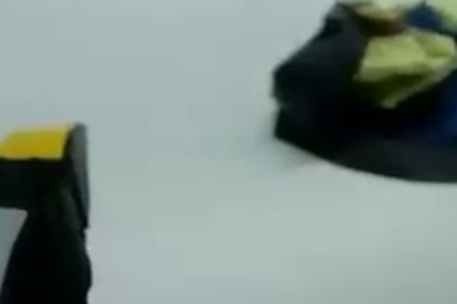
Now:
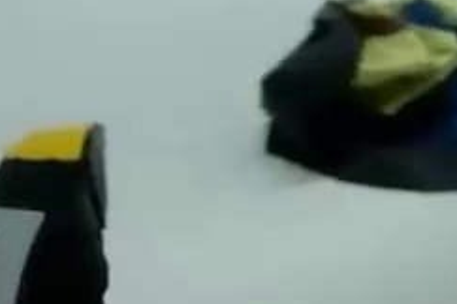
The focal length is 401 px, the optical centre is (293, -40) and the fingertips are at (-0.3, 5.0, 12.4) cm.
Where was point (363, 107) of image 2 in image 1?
[371, 102]
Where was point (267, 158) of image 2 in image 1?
[275, 143]
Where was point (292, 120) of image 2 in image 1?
[302, 109]
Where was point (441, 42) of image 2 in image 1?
[438, 46]
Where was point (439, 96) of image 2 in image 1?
[433, 96]
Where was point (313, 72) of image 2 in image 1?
[322, 66]
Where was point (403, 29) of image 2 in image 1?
[404, 32]
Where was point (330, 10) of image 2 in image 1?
[339, 10]
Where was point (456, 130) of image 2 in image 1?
[449, 128]
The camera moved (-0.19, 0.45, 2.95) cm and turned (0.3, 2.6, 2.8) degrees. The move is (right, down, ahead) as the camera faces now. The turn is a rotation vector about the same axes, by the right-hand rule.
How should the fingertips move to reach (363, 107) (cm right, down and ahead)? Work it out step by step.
Match in image 1: (371, 102)
Lens distortion: too large to triangulate
Depth by eye ~ 28.0 cm
Right of the camera ~ 5.3 cm
Down from the camera ~ 11.0 cm
From the fingertips = (right, down, depth) - fingertips = (5.3, 11.0, 28.0) - (-0.3, 5.0, 12.4) = (5.6, 6.0, 15.6) cm
Would closing now pinch that exact spot? no
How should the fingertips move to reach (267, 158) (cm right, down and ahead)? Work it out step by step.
Match in image 1: (275, 143)
Lens distortion: too large to triangulate
Depth by eye ~ 27.6 cm
Right of the camera ~ -1.9 cm
Down from the camera ~ 15.0 cm
From the fingertips = (right, down, depth) - fingertips = (-1.9, 15.0, 27.6) - (-0.3, 5.0, 12.4) = (-1.6, 10.0, 15.2) cm
Would closing now pinch that exact spot? no
